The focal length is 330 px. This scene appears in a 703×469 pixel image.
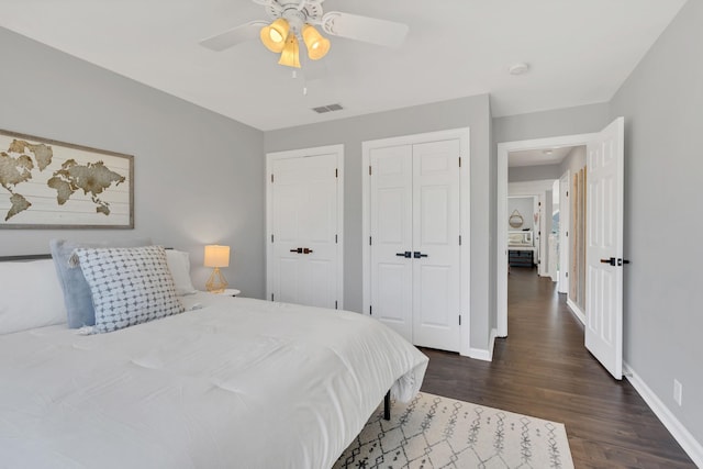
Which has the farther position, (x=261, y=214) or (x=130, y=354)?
(x=261, y=214)

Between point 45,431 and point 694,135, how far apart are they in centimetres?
292

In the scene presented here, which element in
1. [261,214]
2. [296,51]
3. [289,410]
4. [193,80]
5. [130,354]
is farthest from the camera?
[261,214]

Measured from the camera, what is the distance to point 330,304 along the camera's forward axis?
3764 mm

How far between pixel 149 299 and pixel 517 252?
33.2 ft

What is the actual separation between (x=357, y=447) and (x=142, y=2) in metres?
2.70

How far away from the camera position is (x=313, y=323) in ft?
5.77

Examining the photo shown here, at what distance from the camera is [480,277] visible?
3037 mm

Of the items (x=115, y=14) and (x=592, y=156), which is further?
(x=592, y=156)

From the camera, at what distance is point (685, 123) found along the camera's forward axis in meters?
1.85

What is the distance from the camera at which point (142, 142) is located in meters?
2.80

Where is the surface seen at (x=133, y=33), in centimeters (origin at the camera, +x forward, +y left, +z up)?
(212, 139, 128)

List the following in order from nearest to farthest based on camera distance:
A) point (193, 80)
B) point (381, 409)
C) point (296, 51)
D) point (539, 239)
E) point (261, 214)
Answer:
point (296, 51) < point (381, 409) < point (193, 80) < point (261, 214) < point (539, 239)

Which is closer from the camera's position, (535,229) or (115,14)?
(115,14)

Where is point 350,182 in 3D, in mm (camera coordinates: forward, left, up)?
(3609, 6, 560)

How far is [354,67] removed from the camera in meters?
2.52

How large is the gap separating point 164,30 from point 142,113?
963 millimetres

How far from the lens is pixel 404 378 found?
1982mm

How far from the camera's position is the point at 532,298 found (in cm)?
561

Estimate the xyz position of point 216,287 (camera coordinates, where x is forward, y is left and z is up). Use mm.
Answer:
(3373, 1364, -534)

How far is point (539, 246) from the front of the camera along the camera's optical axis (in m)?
8.95

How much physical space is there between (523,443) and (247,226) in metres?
3.23

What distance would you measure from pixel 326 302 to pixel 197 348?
2.42m
